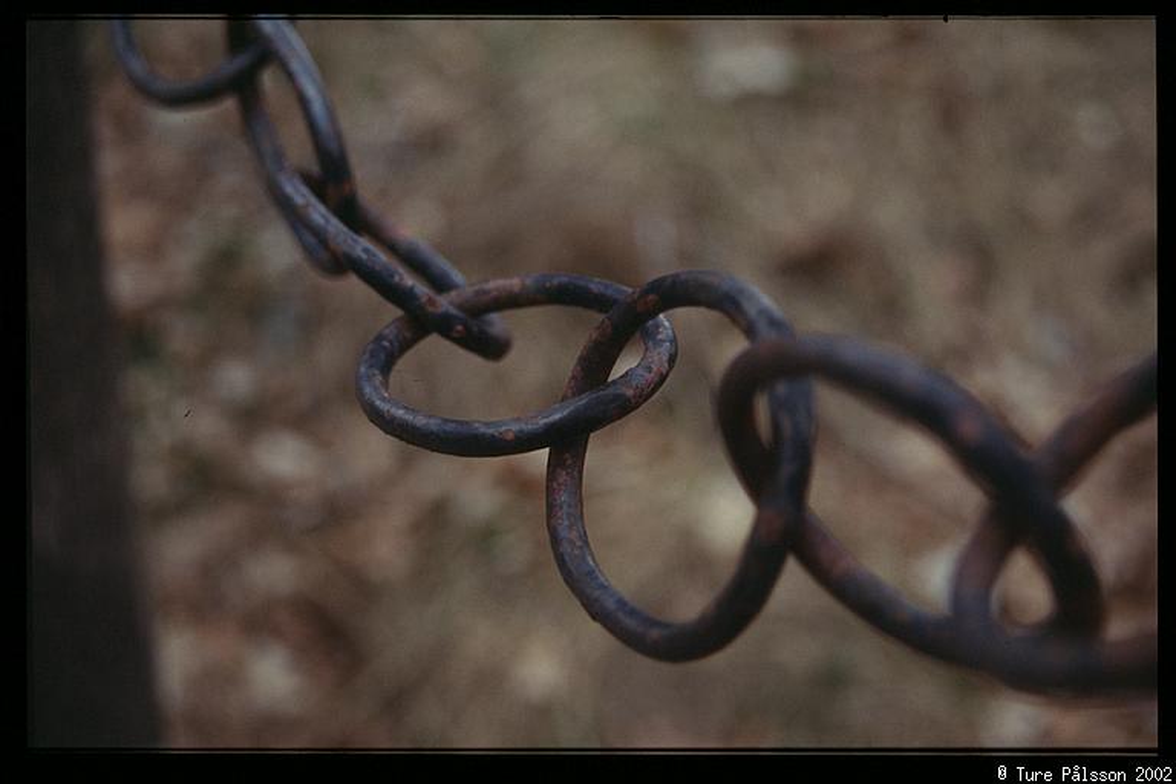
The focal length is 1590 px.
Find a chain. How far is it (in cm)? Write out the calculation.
Position in the image: (749, 454)
Endpoints: (114, 40), (1155, 653)
Size in pixels = √((1155 - 114)² + (653 - 40)²) = 1208 px
Physical size ≈ 24.0 cm
Distance = focal length × physical size / size in pixels = 1590 × 24.0 / 1208 = 31.6 cm
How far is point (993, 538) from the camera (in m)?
0.298
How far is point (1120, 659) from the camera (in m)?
0.290
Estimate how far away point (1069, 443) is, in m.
0.294
